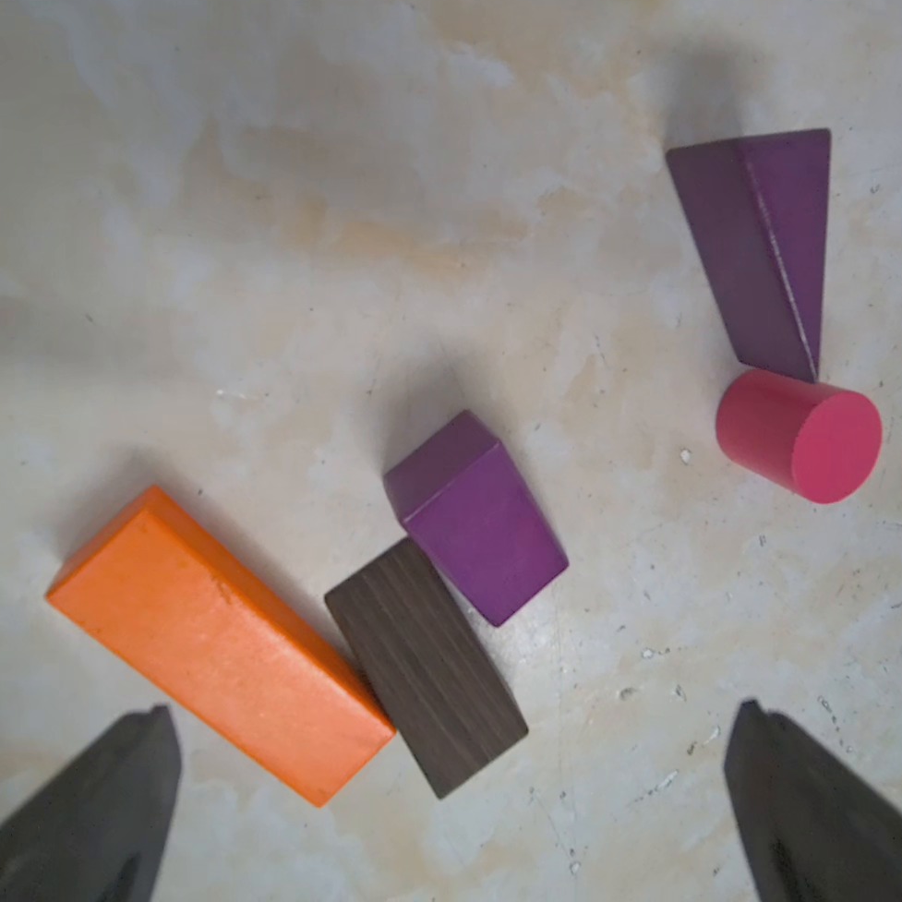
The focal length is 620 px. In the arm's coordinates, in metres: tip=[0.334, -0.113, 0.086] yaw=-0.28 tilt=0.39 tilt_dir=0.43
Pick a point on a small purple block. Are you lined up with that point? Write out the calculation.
Small purple block: pixel (459, 496)
Where the gripper would land: (351, 518)
Offset right in the picture ≈ 0.022 m
Offset up in the picture ≈ 0.014 m
Picture right, in the arm's axes = (cos(yaw), sin(yaw)) = (cos(-0.28), sin(-0.28)) = (0.961, -0.276)
Picture up, in the arm's axes = (-sin(yaw), cos(yaw)) = (0.276, 0.961)
Move = offset right · picture right + offset up · picture up = 0.022 · (0.961, -0.276) + 0.014 · (0.276, 0.961) = (0.025, 0.007) m
Target = tip + move = (0.334, -0.113) + (0.025, 0.007) = (0.359, -0.106) m
Distance to move = √(0.025² + 0.007²) = 0.026 m
Lined up (within 0.02 m)? 0.026 ≥ 0.02, so no
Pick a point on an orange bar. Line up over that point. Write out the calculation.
Orange bar: pixel (151, 584)
Where the gripper would land: (351, 518)
Offset right in the picture ≈ -0.048 m
Offset up in the picture ≈ -0.002 m
Picture right, in the arm's axes = (cos(yaw), sin(yaw)) = (cos(-0.28), sin(-0.28)) = (0.961, -0.276)
Picture up, in the arm's axes = (-sin(yaw), cos(yaw)) = (0.276, 0.961)
Move = offset right · picture right + offset up · picture up = -0.048 · (0.961, -0.276) + (-0.002) · (0.276, 0.961) = (-0.047, 0.011) m
Target = tip + move = (0.334, -0.113) + (-0.047, 0.011) = (0.287, -0.102) m
Distance to move = √((-0.047)² + 0.011²) = 0.048 m
Lined up already (within 0.02 m)? 0.048 ≥ 0.02, so no
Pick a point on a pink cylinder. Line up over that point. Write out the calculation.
Pink cylinder: pixel (798, 430)
Where the gripper would land: (351, 518)
Offset right in the picture ≈ 0.112 m
Offset up in the picture ≈ 0.023 m
Picture right, in the arm's axes = (cos(yaw), sin(yaw)) = (cos(-0.28), sin(-0.28)) = (0.961, -0.276)
Picture up, in the arm's axes = (-sin(yaw), cos(yaw)) = (0.276, 0.961)
Move = offset right · picture right + offset up · picture up = 0.112 · (0.961, -0.276) + 0.023 · (0.276, 0.961) = (0.114, -0.009) m
Target = tip + move = (0.334, -0.113) + (0.114, -0.009) = (0.448, -0.122) m
Distance to move = √(0.114² + (-0.009)²) = 0.114 m
Lined up already (within 0.02 m)? 0.114 ≥ 0.02, so no
